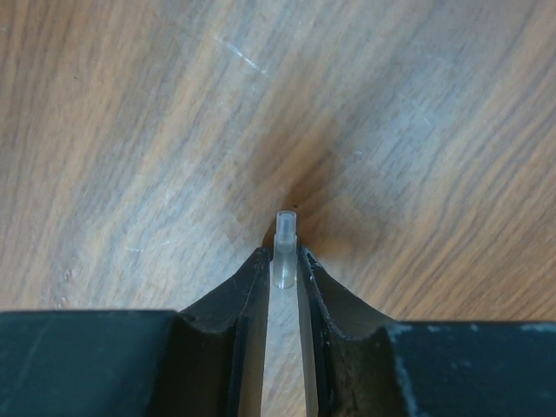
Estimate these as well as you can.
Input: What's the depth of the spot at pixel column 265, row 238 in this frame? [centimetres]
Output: The spot at pixel column 265, row 238 sits about 15.0 cm away.
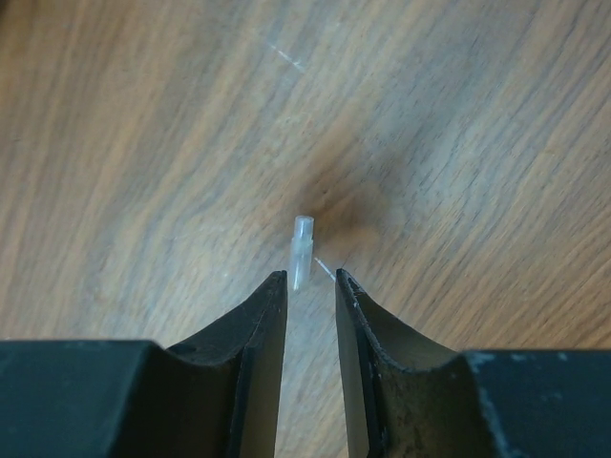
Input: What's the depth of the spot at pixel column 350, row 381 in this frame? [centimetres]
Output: The spot at pixel column 350, row 381 sits about 9.0 cm away.
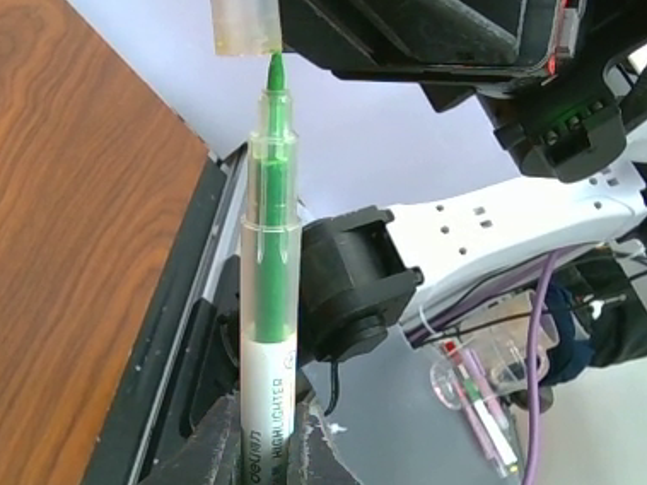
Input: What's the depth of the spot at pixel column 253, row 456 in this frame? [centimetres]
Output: The spot at pixel column 253, row 456 sits about 11.5 cm away.
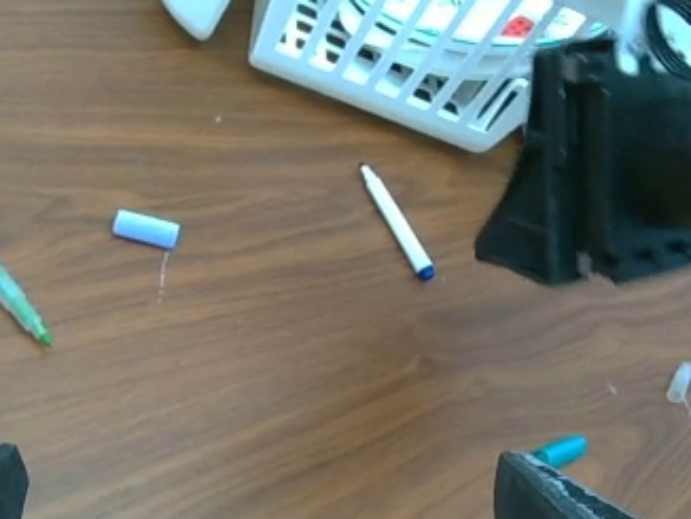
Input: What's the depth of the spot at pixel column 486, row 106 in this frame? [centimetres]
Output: The spot at pixel column 486, row 106 sits about 54.7 cm away.
